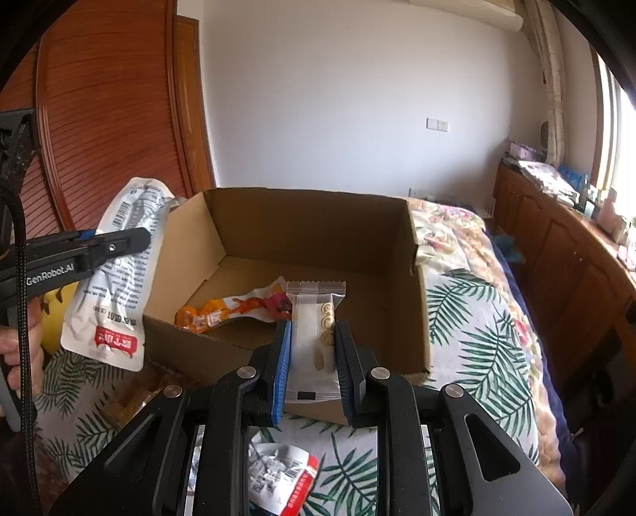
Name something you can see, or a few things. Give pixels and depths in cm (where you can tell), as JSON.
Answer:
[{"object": "clear biscuit packet", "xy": [314, 337]}, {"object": "plain white wall", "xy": [358, 99], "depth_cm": 150.5}, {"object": "open brown cardboard box", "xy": [310, 222], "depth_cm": 33.2}]

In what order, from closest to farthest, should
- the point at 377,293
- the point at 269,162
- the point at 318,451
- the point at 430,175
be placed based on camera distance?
the point at 318,451 < the point at 377,293 < the point at 430,175 < the point at 269,162

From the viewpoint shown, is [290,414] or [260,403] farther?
[290,414]

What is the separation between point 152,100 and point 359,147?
1489mm

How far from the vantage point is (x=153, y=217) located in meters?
0.170

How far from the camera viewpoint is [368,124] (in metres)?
1.606

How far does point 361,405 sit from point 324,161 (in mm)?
2009

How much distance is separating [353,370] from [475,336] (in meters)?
0.262

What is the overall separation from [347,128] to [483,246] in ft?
4.402

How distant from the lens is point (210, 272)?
1.217 ft

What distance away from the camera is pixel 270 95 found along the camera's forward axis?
1611 millimetres

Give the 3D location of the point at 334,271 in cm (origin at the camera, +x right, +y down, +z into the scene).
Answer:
(3.5, 1.3, 36.5)

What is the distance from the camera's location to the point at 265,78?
4.998 ft

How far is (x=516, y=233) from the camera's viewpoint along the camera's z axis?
1.249 metres

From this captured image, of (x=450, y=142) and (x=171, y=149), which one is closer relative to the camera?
(x=171, y=149)

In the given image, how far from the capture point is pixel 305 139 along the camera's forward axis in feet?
5.884

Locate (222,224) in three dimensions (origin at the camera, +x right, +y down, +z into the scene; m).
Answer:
(-0.145, -0.062, 0.377)

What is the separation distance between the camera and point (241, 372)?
0.076m
